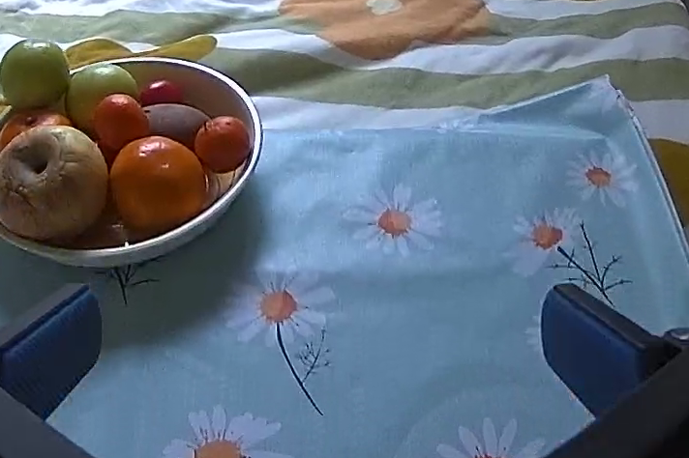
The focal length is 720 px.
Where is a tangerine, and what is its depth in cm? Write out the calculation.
Position in the image: (158, 184)
Opposite edges: (113, 202), (201, 164)
Size in the image = sqrt((201 - 113)**2 + (202 - 164)**2) = 96 px
Physical size ~ 5.9 cm
Distance from the camera = focal length * physical size / size in the image = 720 * 5.9 / 96 = 44.2 cm
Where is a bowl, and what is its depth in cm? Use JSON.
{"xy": [211, 92], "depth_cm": 53.0}
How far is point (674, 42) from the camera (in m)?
0.873
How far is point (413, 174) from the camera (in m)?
0.499
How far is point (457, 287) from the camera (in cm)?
42.2
